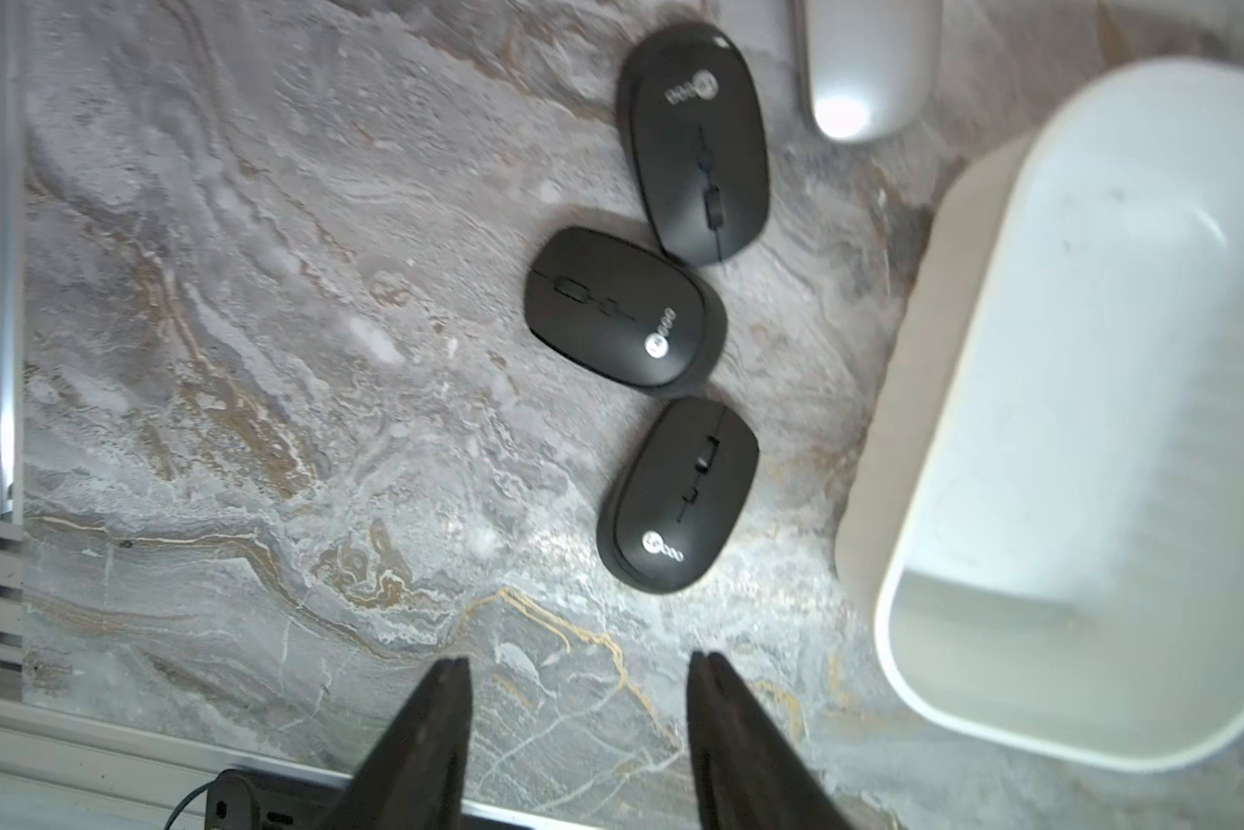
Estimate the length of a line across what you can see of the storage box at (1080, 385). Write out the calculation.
Real span ≈ 24.2 cm
Edge pixels: (1080, 91), (1080, 762)
Span in pixels = 762 - 91 = 671 px
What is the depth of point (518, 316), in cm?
25.9
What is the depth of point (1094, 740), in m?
0.214
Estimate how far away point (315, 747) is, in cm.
29.8
